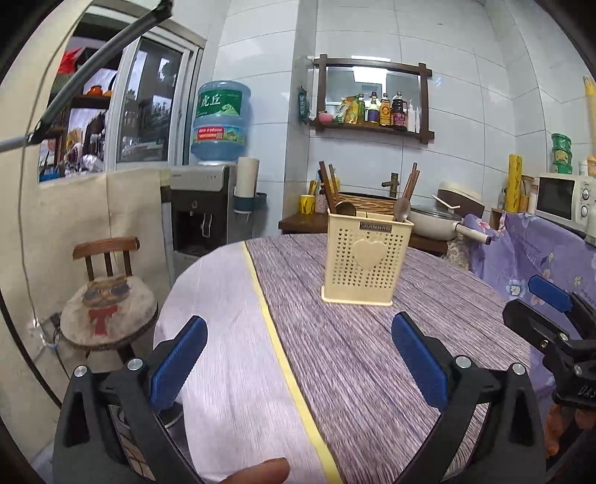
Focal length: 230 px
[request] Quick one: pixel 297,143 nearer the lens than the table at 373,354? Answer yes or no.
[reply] No.
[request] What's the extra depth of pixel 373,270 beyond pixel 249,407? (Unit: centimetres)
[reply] 18.7 cm.
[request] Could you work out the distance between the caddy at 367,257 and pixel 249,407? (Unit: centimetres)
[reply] 27.7 cm.
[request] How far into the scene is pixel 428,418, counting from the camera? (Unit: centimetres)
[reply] 16.0 cm.
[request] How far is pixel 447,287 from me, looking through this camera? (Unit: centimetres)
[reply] 46.2 cm.
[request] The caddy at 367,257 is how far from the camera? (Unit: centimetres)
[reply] 35.8 cm.
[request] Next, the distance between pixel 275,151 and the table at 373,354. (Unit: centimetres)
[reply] 99.9 cm.
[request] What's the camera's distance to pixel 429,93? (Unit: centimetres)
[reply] 102.1 cm.
